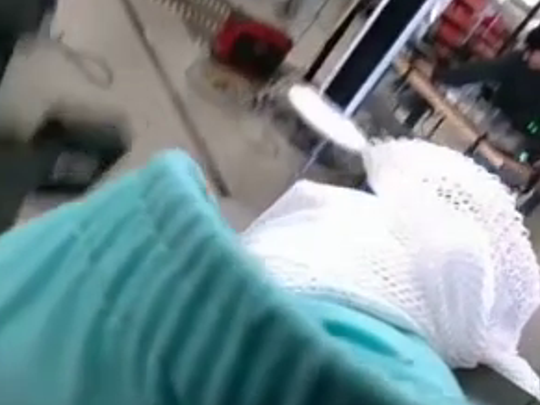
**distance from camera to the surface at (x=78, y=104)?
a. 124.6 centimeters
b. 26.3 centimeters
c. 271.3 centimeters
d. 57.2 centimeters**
c.

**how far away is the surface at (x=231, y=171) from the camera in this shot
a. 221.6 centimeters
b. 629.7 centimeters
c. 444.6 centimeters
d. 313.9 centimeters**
d.

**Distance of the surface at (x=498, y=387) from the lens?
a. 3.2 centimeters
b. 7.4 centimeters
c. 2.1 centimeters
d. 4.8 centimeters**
b.

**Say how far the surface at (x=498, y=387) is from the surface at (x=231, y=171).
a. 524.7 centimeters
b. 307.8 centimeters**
b.

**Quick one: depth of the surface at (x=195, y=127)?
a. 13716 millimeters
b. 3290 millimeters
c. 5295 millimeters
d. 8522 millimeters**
b.

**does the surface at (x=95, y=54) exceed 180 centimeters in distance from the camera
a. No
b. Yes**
b.

